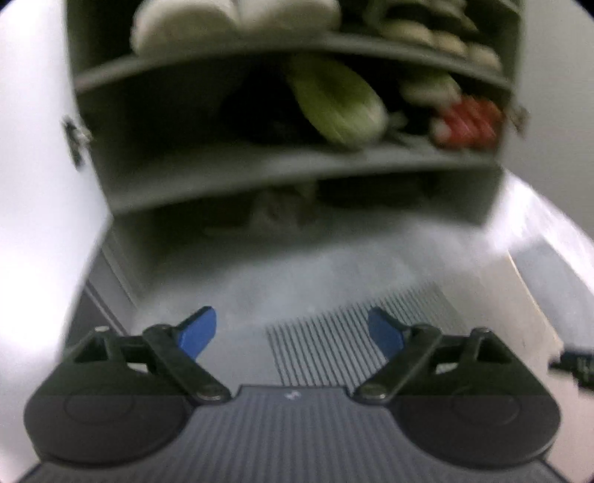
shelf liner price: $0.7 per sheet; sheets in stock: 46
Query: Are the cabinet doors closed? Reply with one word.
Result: No
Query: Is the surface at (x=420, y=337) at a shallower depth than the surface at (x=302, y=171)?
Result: Yes.
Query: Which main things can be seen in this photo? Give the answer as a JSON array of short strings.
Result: ["cabinet", "footwear", "gripper", "floor"]
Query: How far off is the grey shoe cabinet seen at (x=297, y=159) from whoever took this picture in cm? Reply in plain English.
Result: It's 38cm away.
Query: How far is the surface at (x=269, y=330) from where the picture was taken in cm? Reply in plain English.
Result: It's roughly 38cm from the lens.
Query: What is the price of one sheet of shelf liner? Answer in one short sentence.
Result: One sheet of shelf liner costs $0.7.
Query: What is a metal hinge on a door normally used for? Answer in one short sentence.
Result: It joins the door to its frame and lets it swing open and shut.
